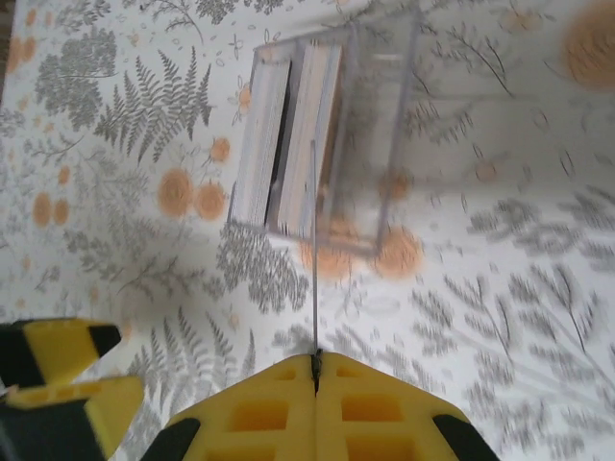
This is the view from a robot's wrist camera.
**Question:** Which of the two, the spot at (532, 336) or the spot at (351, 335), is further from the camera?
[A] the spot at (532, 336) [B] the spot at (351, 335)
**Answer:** B

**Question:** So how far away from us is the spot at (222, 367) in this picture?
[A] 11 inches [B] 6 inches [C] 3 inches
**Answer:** A

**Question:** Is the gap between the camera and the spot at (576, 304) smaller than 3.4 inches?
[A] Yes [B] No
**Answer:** B

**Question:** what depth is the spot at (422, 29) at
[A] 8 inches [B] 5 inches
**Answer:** A

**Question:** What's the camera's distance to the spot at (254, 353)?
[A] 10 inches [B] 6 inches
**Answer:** A

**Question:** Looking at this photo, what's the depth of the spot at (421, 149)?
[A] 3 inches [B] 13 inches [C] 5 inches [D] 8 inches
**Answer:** D

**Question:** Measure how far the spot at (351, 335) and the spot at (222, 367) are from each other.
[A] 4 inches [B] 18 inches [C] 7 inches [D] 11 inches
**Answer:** A

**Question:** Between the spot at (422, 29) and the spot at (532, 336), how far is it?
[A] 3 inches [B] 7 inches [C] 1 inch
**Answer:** B

